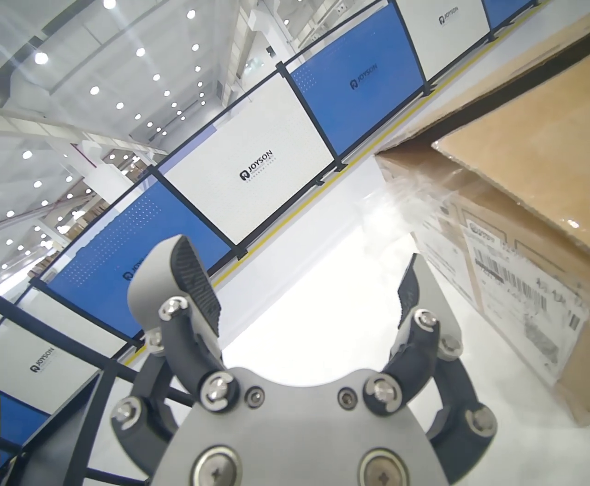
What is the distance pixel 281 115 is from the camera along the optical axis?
6.988ft

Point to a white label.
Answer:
(520, 285)

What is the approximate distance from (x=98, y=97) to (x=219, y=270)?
6239 millimetres

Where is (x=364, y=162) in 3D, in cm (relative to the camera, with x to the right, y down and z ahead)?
(64.5, -82.2, 222.0)

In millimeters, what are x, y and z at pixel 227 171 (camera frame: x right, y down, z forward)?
(-717, -701, 2134)

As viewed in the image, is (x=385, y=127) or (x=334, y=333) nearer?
(x=334, y=333)

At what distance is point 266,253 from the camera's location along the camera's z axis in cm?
210.3

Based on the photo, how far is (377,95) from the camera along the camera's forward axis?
2.371m

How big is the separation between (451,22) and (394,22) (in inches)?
34.94

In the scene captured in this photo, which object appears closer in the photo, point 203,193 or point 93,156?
point 203,193

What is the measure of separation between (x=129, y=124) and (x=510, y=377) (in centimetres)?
809.3

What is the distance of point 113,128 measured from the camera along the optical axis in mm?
5579

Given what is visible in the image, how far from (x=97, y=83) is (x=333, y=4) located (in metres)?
6.690

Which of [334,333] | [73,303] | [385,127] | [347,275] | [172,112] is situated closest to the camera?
[334,333]

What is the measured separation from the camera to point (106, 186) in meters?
4.736

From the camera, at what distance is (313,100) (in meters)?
2.173

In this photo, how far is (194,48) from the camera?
5.751m

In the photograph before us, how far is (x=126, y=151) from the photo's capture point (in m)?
5.390
